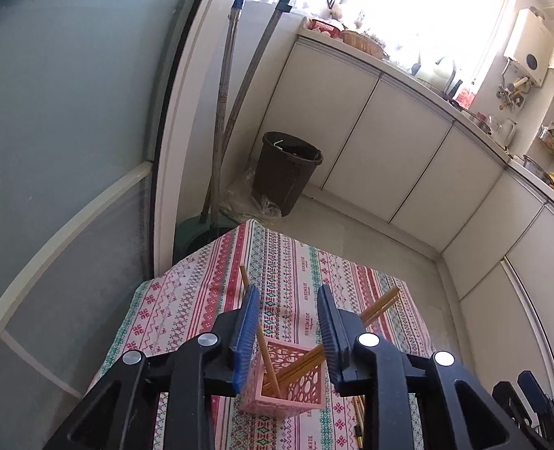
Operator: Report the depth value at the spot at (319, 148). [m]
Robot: 1.145
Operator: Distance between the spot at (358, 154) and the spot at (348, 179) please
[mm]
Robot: 142
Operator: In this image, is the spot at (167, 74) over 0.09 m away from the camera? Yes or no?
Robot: Yes.
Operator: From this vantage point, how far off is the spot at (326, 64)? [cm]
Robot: 92.8
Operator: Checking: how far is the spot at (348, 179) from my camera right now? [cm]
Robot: 119.3
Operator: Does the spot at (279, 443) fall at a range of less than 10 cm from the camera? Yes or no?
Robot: No.
